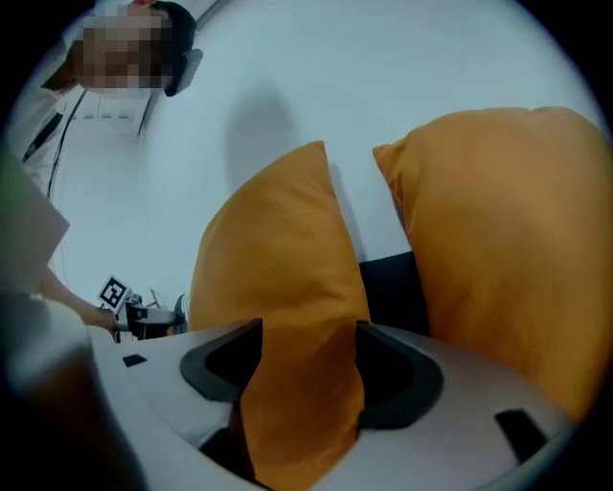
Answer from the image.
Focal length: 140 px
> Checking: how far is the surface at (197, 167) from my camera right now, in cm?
approx. 34.9 cm
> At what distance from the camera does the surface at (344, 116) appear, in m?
approx. 0.186 m
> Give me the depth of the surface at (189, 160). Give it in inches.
approx. 14.7 in
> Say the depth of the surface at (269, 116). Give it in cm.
approx. 23.4 cm
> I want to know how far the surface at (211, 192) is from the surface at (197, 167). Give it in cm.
approx. 13.0 cm
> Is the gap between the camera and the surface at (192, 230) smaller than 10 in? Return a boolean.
false
